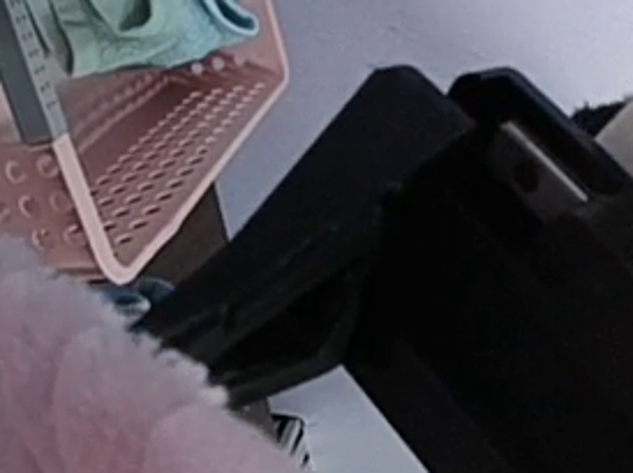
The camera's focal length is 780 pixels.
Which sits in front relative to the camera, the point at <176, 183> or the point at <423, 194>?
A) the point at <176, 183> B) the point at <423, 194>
B
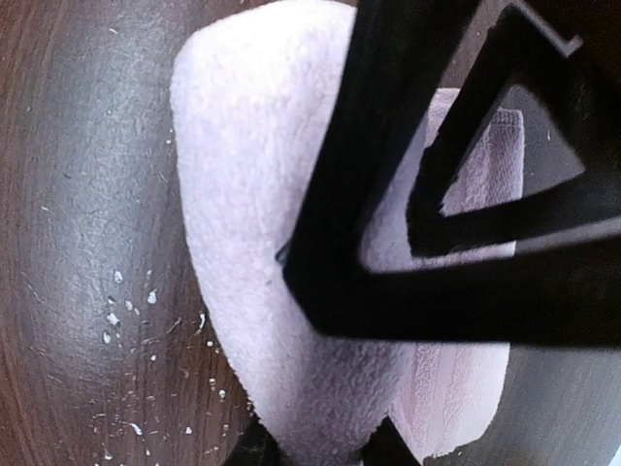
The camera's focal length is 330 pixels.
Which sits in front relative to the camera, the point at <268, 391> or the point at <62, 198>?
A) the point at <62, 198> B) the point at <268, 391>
B
